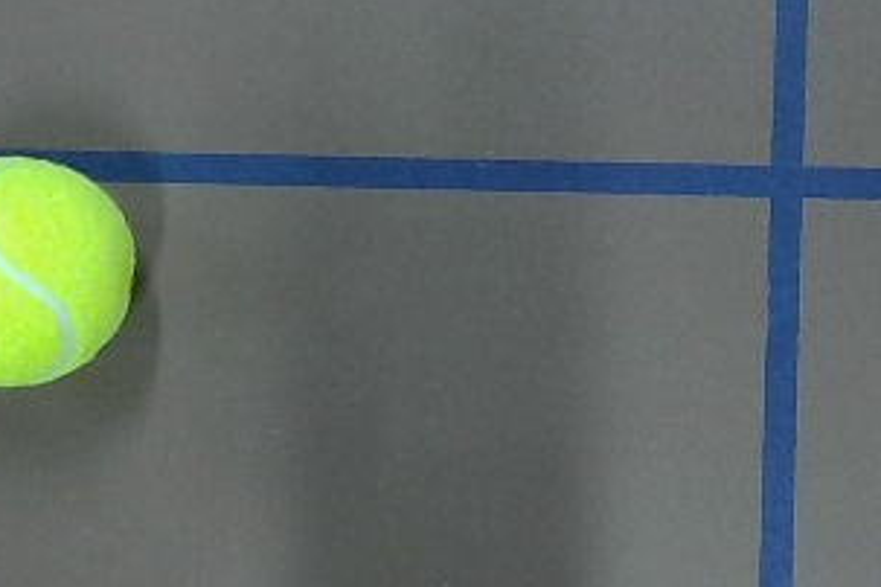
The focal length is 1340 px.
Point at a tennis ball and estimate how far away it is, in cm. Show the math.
Location: (7, 277)
Endpoints: (8, 158), (8, 385)
Apparent size = 385 − 158 = 227 px
Physical size ≈ 6.5 cm
Distance from the camera = focal length × physical size / apparent size = 1340 × 6.5 / 227 = 38.4 cm
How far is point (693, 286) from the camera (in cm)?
41.8
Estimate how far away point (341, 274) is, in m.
0.425
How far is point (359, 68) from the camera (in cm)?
43.1
